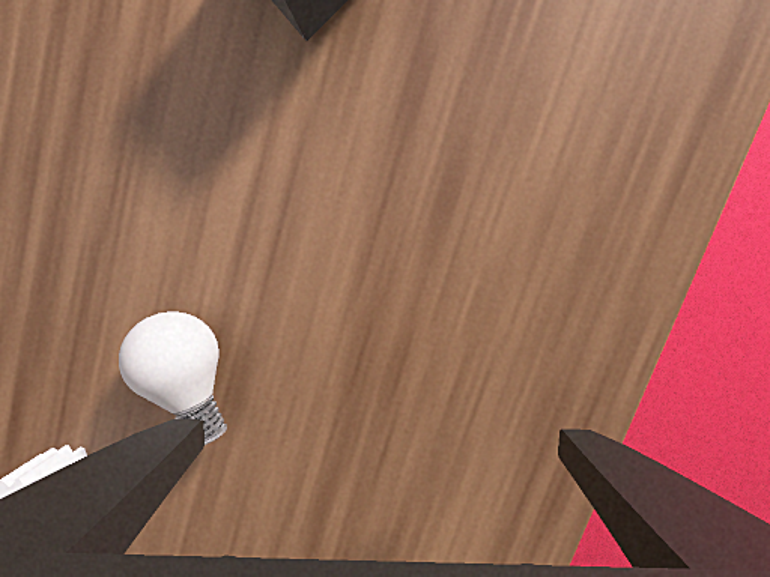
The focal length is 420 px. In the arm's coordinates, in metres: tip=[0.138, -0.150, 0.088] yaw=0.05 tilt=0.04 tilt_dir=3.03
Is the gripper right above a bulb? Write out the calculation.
Bulb: at (175, 367)
Going straight down, the gripper lands at: (387, 374)
Error right in the image ≈ -0.066 m
Error up in the image ≈ 0.010 m
Image right, in the arm's axes = (cos(yaw), sin(yaw)) = (cos(0.05), sin(0.05)) = (0.999, 0.050)
Image up, in the arm's axes = (-sin(yaw), cos(yaw)) = (-0.050, 0.999)
Move = error right * image right + error up * image up = -0.066 * (0.999, 0.050) + 0.010 * (-0.050, 0.999) = (-0.066, 0.007) m
Target = tip + move = (0.138, -0.150) + (-0.066, 0.007) = (0.072, -0.143) m
Distance to move = sqrt((-0.066)^2 + 0.007^2) = 0.066 m
Lined up (within 0.02 m)? 0.066 >= 0.02, so no
